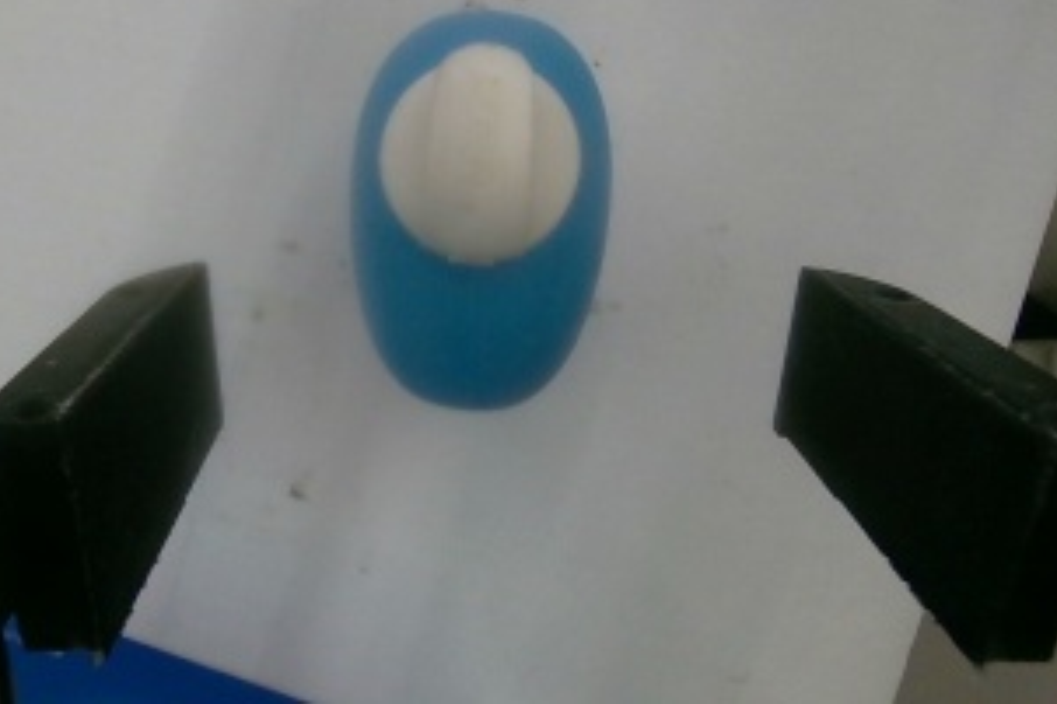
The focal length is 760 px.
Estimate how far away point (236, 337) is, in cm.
32.0
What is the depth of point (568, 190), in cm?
12.4
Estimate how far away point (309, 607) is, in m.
0.320
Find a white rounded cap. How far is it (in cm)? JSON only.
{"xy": [481, 134], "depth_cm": 11.6}
